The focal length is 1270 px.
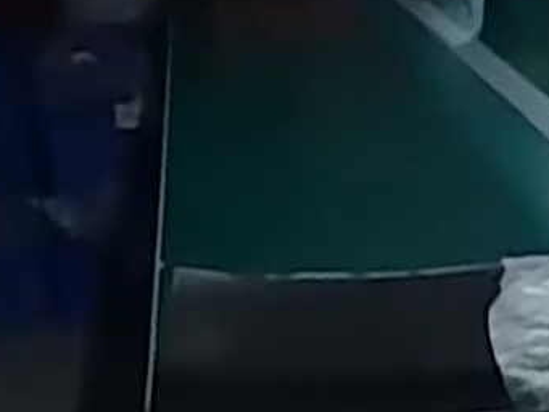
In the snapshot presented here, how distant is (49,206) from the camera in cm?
268.1

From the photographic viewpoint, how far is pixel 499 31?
7.242 feet

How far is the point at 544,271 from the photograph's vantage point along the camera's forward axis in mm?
660

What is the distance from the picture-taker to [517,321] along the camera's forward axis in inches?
23.86
